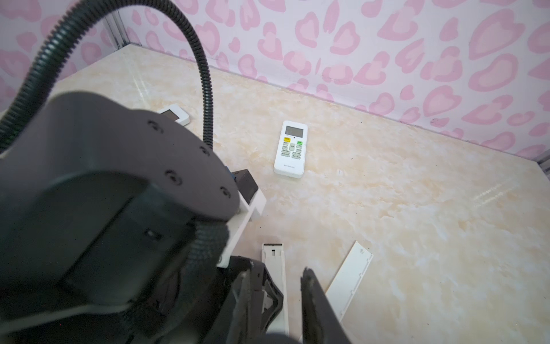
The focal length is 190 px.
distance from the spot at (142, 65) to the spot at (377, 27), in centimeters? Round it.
57
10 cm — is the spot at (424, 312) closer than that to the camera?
No
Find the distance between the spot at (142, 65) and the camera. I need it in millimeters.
504
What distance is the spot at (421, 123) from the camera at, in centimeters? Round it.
51
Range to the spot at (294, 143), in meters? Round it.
0.38
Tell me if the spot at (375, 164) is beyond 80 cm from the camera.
No
